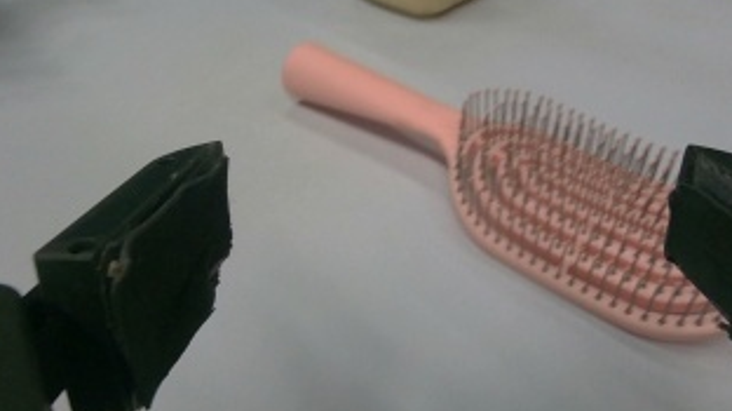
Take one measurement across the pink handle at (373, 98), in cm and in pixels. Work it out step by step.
Physical size ~ 2.3 cm
Opposite edges: (366, 118), (383, 75)
Size in pixels = sqrt((383 - 366)**2 + (118 - 75)**2) = 46 px
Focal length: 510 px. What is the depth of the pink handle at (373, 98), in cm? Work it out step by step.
Depth = focal length * physical size / size in pixels = 510 * 2.3 / 46 = 25.5 cm
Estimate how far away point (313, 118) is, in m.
0.264
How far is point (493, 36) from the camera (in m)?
0.326
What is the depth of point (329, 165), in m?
0.235
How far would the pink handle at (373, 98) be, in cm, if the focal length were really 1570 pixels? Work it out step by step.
Depth = focal length * physical size / size in pixels = 1570 * 2.3 / 46 = 78.5 cm
